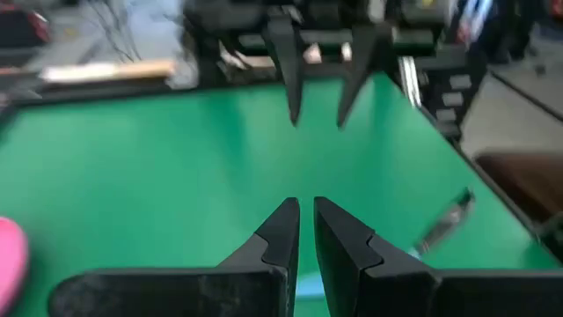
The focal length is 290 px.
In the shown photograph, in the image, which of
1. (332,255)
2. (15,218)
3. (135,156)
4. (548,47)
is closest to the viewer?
(332,255)

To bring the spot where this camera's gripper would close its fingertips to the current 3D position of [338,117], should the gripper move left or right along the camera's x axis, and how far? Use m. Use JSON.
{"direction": "right", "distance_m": 0.034}

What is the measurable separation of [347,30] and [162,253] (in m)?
0.287

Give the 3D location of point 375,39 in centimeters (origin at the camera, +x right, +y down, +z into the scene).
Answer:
(7.2, -9.6, 22.2)

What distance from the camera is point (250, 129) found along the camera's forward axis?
468 mm

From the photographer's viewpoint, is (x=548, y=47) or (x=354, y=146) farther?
(x=548, y=47)

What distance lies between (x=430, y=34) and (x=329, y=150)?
22.2 centimetres

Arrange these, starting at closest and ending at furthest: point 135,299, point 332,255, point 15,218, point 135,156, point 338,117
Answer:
point 135,299 < point 332,255 < point 338,117 < point 15,218 < point 135,156

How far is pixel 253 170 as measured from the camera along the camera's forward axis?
0.397 m

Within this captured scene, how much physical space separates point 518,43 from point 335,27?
0.588 m

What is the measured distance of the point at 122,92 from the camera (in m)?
0.546

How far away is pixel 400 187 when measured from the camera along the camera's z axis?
0.366 meters

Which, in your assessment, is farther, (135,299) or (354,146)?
(354,146)

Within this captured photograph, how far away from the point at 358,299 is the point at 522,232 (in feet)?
1.155

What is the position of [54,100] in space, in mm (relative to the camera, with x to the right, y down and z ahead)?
(-434, -115, 533)

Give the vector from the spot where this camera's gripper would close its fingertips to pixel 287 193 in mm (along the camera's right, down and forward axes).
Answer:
(-6, 21, 255)

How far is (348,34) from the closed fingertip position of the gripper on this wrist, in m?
0.188

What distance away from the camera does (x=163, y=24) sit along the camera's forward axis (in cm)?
346.1

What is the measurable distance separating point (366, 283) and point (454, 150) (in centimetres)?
42.7

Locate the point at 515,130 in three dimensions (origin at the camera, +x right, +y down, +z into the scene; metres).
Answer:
(1.553, -0.205, 1.887)

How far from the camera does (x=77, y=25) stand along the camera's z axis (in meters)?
3.461

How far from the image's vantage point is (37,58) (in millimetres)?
2772

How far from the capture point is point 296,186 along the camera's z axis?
0.372m

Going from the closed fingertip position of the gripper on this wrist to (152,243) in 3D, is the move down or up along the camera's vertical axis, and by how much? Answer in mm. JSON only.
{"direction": "down", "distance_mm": 72}

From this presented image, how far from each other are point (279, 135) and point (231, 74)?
20.3 cm

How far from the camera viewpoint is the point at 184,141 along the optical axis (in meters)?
0.448

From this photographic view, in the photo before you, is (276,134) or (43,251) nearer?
(43,251)
